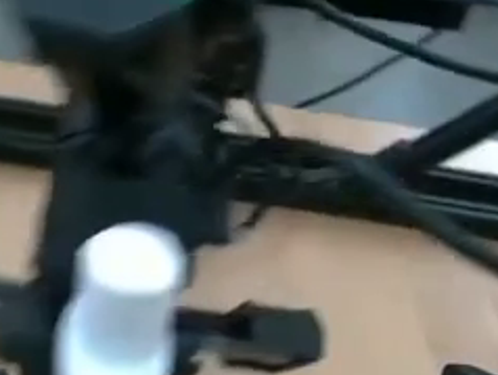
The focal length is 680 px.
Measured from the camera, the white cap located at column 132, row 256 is 17.7 cm away.
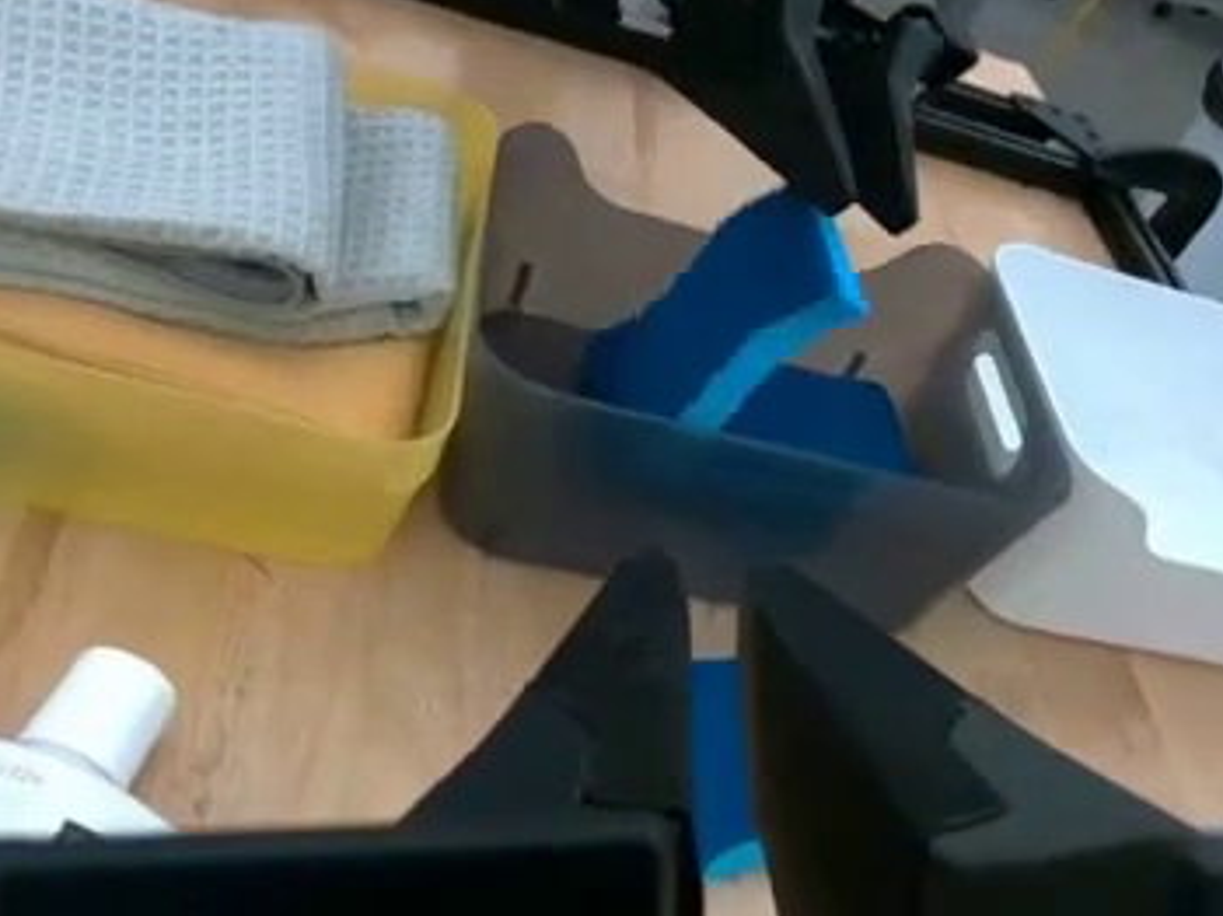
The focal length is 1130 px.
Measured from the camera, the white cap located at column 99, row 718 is 25.7 cm away.
